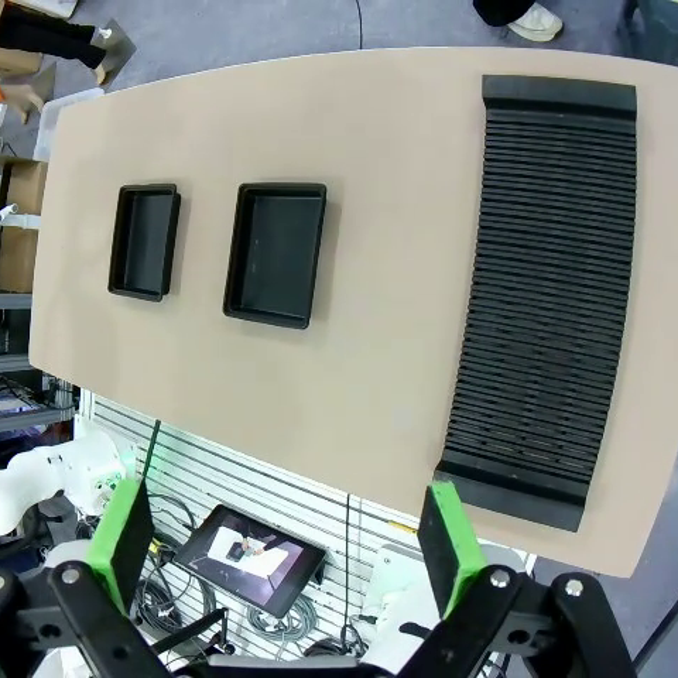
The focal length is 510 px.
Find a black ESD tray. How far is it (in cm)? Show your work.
Position in the image: (273, 262)
Endpoints: (265, 323), (284, 184)
Apparent span = √((284 − 265)² + (323 − 184)²) = 140 px
Actual span ≈ 19.1 cm
Distance = focal length × actual span ÷ apparent span = 510 × 19.1 ÷ 140 = 69.6 cm
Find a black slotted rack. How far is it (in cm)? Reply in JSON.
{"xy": [543, 335], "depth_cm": 49.2}
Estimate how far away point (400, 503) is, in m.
0.615
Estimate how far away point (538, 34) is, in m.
1.137
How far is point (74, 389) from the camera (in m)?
2.314
